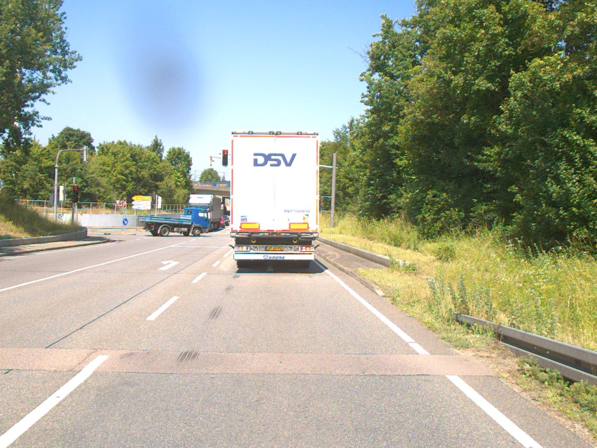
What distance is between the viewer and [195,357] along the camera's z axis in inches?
284

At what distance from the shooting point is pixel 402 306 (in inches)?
472

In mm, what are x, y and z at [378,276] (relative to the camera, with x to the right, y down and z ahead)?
(1979, 1254, 16337)

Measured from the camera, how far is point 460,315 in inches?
389

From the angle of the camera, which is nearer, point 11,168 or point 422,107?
point 422,107

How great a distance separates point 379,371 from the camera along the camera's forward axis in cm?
674

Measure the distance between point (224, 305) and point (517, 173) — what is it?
11889 mm

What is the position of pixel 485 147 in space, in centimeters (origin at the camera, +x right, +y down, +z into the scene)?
(685, -267, 2422)

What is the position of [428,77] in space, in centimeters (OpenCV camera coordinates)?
(519, -557, 2628)

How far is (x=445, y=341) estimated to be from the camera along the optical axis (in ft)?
27.8

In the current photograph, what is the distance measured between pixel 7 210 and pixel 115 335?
3160 cm

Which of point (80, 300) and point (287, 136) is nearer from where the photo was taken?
point (80, 300)

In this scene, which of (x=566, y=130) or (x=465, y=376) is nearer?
(x=465, y=376)

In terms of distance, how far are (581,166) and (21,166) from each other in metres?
71.5

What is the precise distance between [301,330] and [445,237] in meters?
16.1

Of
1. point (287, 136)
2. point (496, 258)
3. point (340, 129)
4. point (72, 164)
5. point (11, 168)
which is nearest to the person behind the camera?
point (496, 258)

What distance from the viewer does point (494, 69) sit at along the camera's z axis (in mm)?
20221

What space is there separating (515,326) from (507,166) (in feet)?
45.8

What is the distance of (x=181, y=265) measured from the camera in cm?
2206

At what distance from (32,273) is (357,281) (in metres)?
8.76

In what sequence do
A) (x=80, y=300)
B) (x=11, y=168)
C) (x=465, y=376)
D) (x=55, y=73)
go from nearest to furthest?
(x=465, y=376)
(x=80, y=300)
(x=55, y=73)
(x=11, y=168)

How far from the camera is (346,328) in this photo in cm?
940

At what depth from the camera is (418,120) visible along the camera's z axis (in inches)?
1013
